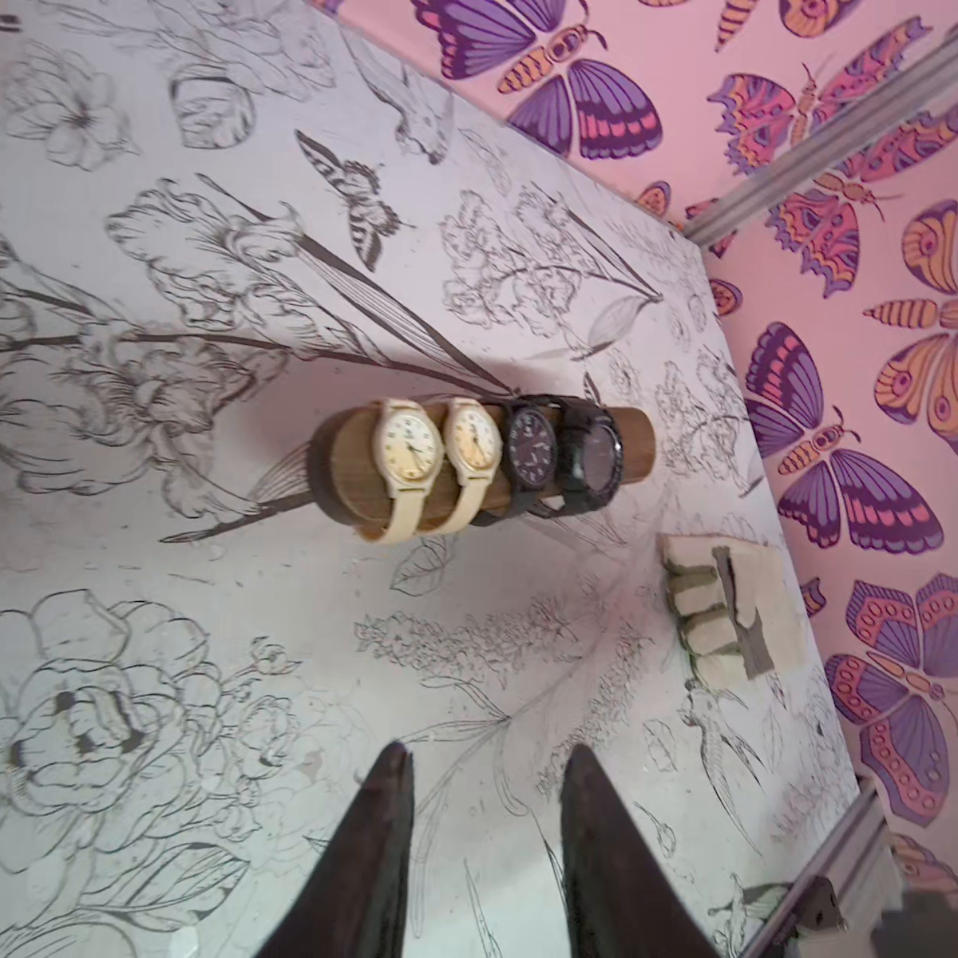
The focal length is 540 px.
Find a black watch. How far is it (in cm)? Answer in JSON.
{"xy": [530, 444], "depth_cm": 28.2}
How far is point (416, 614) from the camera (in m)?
0.314
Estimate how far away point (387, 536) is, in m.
0.234
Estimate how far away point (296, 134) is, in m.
0.356
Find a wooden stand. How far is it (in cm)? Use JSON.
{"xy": [350, 490], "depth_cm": 21.6}
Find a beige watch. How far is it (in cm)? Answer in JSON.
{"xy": [408, 447], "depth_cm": 22.8}
